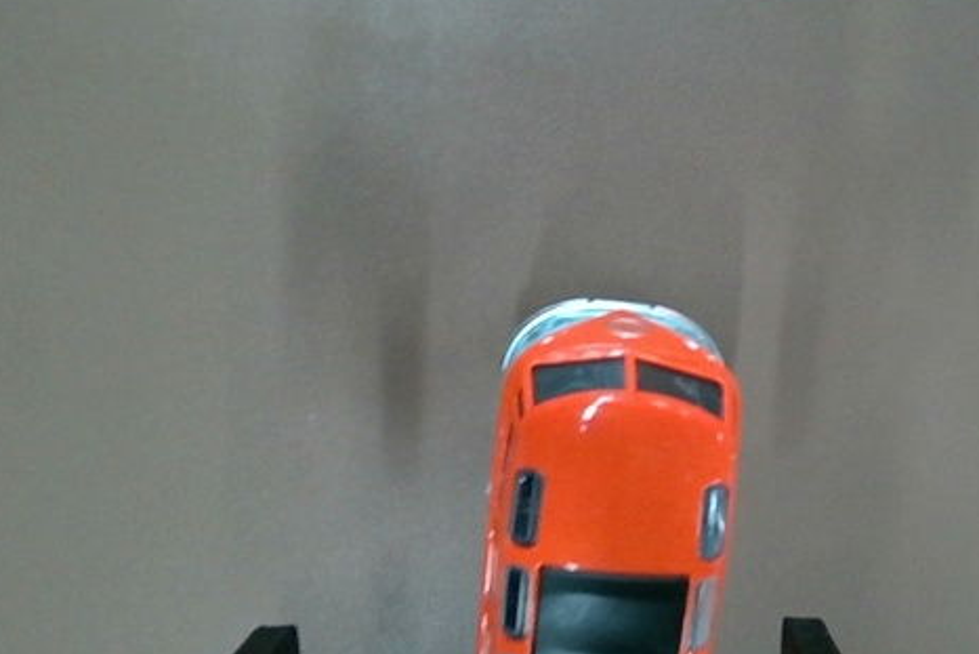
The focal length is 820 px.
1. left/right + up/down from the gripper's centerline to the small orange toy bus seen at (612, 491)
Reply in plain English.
About 0.5 in to the right and 1.5 in up.
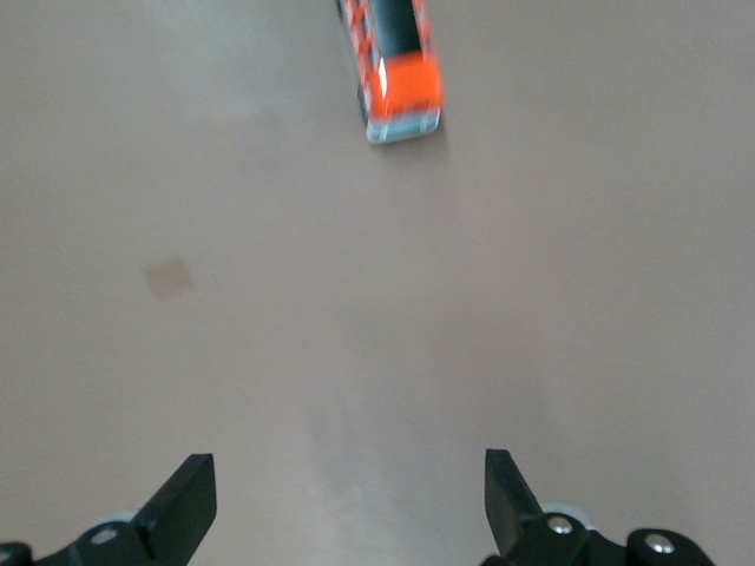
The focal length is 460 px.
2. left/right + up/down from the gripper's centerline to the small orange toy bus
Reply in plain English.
About 0.6 in to the right and 8.3 in up.
